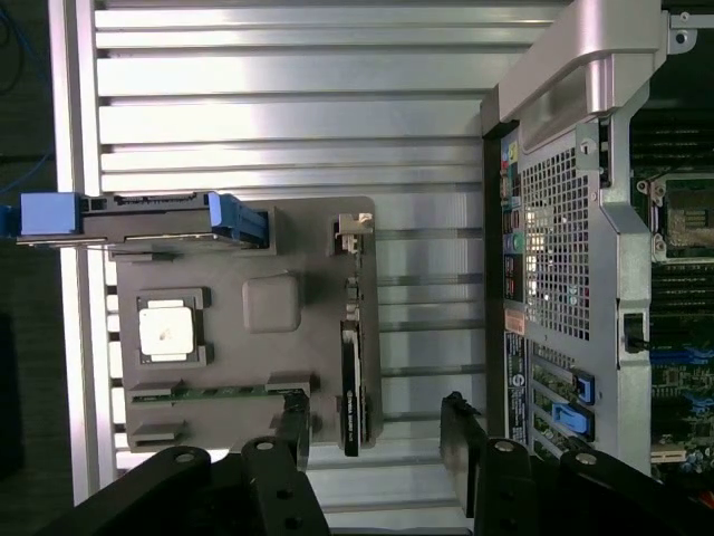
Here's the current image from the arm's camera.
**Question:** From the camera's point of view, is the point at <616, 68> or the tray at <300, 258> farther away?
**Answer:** The tray at <300, 258>

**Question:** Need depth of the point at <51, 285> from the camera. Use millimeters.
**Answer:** Approx. 1236mm

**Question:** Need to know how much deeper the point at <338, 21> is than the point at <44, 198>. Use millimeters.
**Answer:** Approx. 160mm

